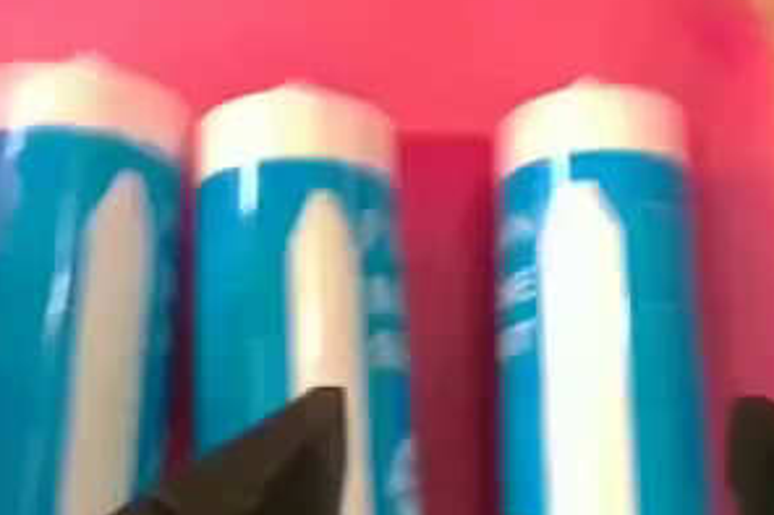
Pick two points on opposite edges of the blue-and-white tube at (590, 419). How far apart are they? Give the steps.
Physical size: about 4.3 cm
Edge pixels: (503, 423), (701, 414)
Size in the image = sqrt((701 - 503)^2 + (423 - 414)^2) = 198 px
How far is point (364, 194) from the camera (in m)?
0.189
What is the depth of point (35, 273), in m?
0.171
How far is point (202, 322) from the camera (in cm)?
18.2
